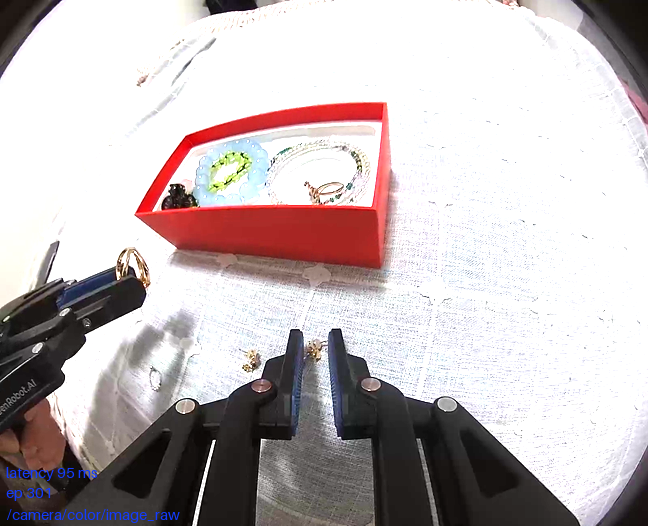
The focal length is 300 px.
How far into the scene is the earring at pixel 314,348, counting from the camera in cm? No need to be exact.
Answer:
13
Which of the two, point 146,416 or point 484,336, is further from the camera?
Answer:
point 146,416
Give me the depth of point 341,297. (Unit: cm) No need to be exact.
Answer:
14
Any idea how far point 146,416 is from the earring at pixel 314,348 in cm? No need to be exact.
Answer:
14
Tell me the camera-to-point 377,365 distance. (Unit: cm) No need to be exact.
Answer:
12
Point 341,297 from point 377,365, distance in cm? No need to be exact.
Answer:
4
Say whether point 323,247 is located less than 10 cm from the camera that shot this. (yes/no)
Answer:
No
